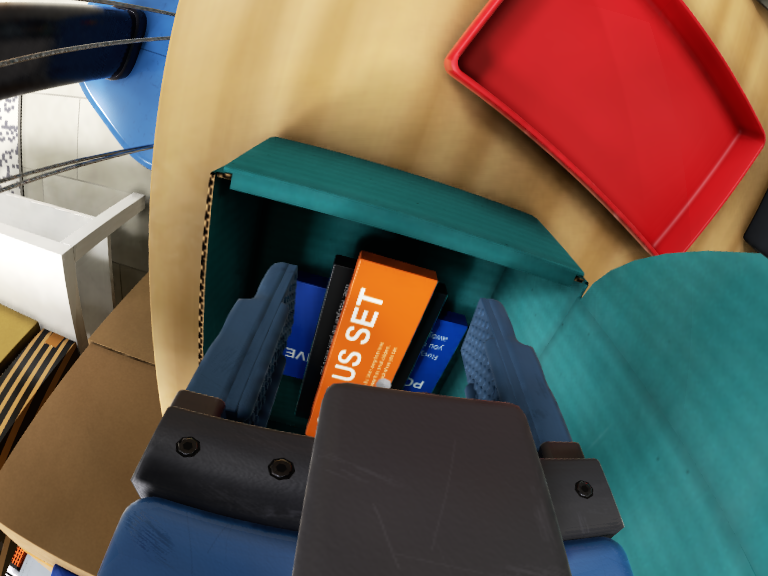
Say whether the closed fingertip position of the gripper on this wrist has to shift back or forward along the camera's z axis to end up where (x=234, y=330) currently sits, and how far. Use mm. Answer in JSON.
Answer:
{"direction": "back", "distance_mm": 51}

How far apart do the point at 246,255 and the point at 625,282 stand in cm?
20.5

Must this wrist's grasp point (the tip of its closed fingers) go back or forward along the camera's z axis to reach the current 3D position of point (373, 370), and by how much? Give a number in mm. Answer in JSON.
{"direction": "forward", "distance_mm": 90}

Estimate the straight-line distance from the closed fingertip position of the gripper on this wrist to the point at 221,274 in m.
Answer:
0.094

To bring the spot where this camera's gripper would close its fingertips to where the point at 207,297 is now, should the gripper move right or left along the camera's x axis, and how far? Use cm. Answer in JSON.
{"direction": "left", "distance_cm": 8.8}

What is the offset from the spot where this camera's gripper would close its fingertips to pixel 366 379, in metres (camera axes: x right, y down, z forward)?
(-0.012, 0.051, 0.094)

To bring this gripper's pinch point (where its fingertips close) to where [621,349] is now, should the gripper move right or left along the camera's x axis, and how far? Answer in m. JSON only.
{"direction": "right", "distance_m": 0.098}

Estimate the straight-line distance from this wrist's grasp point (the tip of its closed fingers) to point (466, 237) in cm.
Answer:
4.5

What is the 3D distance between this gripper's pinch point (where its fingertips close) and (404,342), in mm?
82

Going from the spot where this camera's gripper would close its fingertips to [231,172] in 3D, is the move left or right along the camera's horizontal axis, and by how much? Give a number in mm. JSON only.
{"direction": "left", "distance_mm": 62}

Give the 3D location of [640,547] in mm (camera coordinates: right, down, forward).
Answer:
(94, 95, 100)

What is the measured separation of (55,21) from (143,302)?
75.7 centimetres

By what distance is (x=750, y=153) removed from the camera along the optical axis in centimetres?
17.6

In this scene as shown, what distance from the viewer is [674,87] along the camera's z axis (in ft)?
0.592

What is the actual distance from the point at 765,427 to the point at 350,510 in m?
0.123

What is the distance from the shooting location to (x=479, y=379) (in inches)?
5.32

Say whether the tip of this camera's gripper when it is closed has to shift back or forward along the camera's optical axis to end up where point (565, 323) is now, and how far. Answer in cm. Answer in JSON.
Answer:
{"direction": "forward", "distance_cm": 2.3}

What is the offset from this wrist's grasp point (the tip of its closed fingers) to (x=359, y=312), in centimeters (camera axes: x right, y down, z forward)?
(-1.4, 0.5, 6.6)

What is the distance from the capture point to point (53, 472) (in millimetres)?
489

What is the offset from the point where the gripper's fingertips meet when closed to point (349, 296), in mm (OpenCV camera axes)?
(-19, -4, 61)
